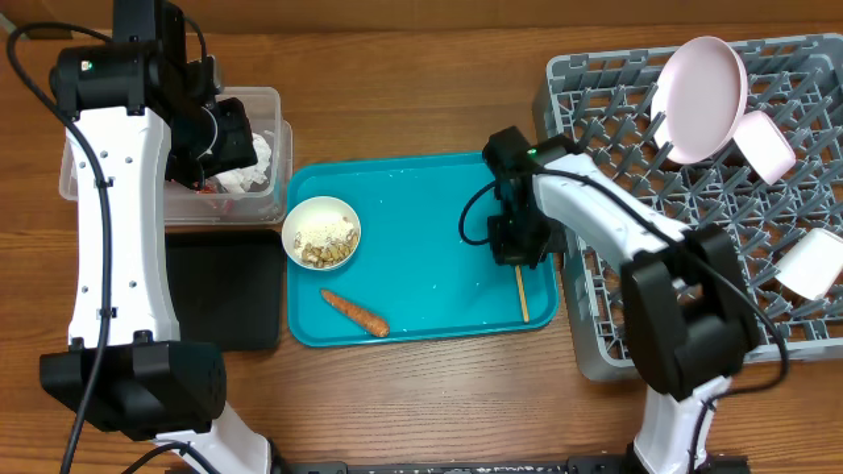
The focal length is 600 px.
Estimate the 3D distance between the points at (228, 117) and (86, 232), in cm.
23.8
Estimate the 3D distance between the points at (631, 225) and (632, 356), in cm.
11.9
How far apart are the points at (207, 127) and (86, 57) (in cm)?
14.5
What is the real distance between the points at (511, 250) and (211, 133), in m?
0.41
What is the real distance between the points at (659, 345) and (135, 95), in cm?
45.3
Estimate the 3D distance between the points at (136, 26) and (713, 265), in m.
0.53
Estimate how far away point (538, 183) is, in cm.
63.9
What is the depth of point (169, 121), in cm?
49.4
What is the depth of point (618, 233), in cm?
53.1
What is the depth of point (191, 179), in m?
0.66
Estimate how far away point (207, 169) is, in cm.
63.7
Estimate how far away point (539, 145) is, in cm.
67.4
